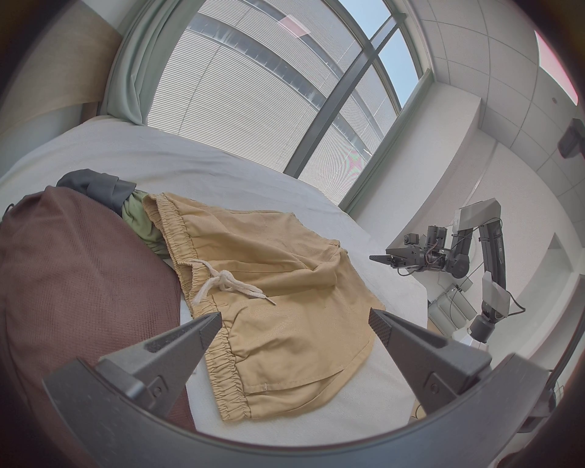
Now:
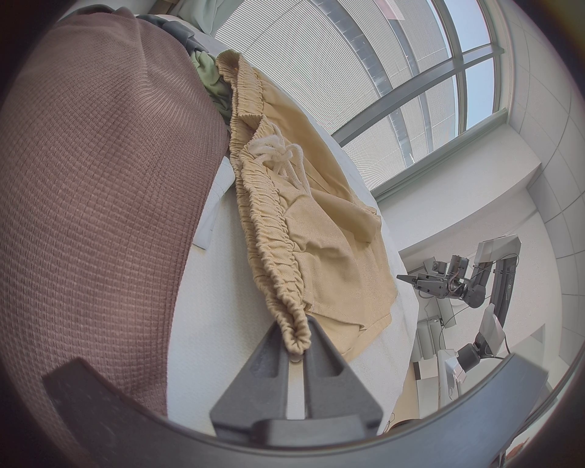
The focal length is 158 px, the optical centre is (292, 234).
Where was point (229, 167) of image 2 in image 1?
[186, 309]
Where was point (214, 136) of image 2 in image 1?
[168, 293]
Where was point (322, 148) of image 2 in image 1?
[253, 247]
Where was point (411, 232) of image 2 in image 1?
[395, 219]
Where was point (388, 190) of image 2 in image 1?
[359, 189]
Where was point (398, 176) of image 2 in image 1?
[362, 174]
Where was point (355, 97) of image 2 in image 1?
[295, 121]
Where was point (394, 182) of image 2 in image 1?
[361, 180]
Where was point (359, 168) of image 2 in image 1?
[324, 181]
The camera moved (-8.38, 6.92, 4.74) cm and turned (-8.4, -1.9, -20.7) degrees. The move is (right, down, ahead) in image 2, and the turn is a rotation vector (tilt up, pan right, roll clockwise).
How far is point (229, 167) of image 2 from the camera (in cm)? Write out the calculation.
In image 1: (186, 309)
Lens distortion: too large to triangulate
Depth ~ 11.2 cm
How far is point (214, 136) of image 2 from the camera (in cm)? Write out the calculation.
In image 1: (168, 293)
Lens distortion: too large to triangulate
Depth ~ 10.4 cm
